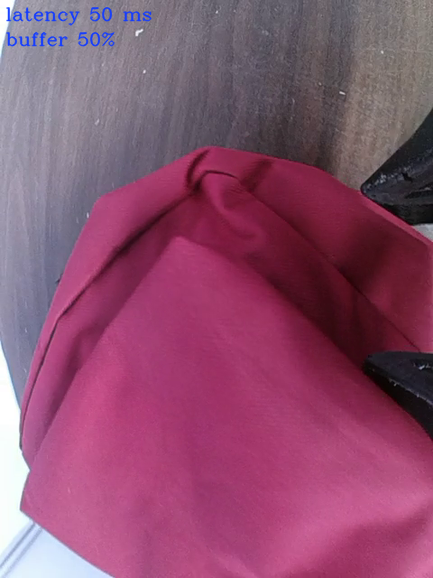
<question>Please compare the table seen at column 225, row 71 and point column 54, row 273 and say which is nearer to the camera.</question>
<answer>table seen at column 225, row 71</answer>
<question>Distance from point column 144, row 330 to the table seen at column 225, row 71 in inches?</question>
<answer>5.9</answer>
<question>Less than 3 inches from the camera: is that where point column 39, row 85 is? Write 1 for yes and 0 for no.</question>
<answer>0</answer>
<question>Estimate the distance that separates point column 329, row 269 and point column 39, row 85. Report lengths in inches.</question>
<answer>10.0</answer>
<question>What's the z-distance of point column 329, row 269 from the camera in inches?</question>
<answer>5.3</answer>
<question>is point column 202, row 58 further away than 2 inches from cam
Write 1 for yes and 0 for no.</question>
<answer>1</answer>
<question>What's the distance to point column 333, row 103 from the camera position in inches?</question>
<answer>5.5</answer>
